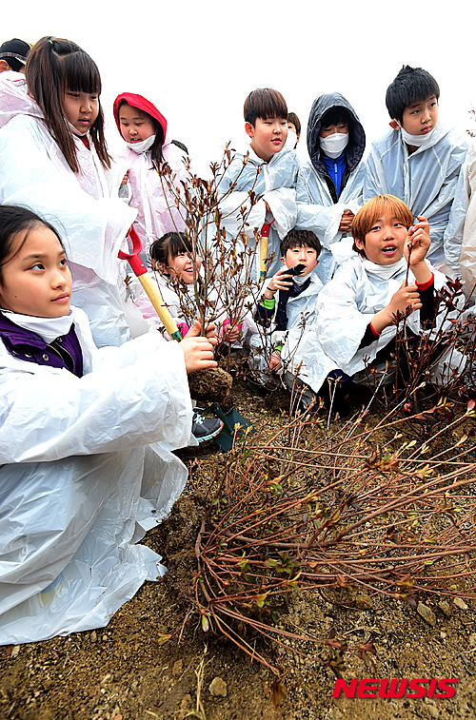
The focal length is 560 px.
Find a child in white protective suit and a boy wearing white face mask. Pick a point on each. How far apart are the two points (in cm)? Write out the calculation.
Child in white protective suit: pixel (379, 290), depth ≈ 188.1 cm
Boy wearing white face mask: pixel (423, 165), depth ≈ 228.9 cm
Offset in the image plane ≈ 63.0 cm
Depth offset = 228.9 - 188.1 = 40.8 cm
Total distance = √(offset in the image plane² + depth offset²) = √(63.0² + 40.8²) = 75.1 cm
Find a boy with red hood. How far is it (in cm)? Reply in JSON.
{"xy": [148, 166], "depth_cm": 231.6}
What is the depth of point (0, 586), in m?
1.186
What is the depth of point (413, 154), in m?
2.292
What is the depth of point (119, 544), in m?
1.310
